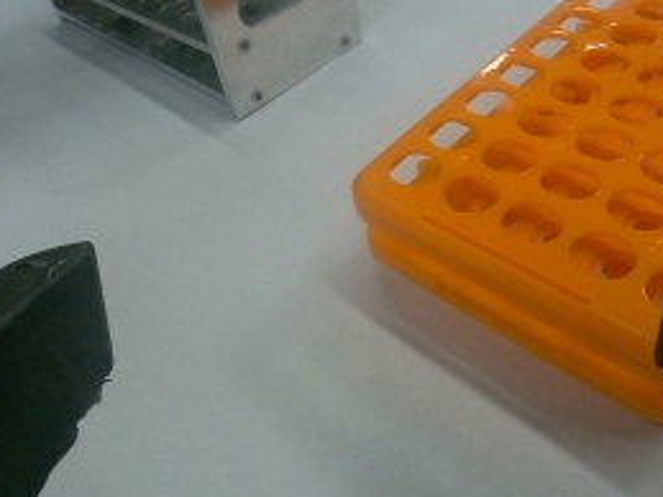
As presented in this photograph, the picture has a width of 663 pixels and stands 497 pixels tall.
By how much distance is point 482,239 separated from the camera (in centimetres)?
16.5

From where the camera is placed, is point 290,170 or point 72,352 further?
point 290,170

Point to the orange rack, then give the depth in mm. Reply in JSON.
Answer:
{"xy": [631, 149], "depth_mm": 181}

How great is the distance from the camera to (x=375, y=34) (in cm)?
35.8

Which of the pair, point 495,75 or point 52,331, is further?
point 495,75

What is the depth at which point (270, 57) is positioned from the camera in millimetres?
311

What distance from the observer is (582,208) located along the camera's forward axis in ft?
0.547

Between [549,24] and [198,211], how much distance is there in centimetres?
17.9

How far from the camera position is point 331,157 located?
0.926 feet

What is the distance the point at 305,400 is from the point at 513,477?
72 mm

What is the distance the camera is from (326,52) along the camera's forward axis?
0.338 meters

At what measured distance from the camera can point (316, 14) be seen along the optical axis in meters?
0.319

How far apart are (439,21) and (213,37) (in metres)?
0.152

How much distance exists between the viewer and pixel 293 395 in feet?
0.642

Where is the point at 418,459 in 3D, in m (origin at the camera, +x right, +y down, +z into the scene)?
(0.027, 0.066, 0.172)

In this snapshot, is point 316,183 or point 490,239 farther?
point 316,183

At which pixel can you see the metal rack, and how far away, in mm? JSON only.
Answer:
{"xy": [211, 6], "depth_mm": 273}

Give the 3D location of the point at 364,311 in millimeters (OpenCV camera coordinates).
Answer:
(13, 24, 215)

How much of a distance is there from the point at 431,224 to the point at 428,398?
5.9cm
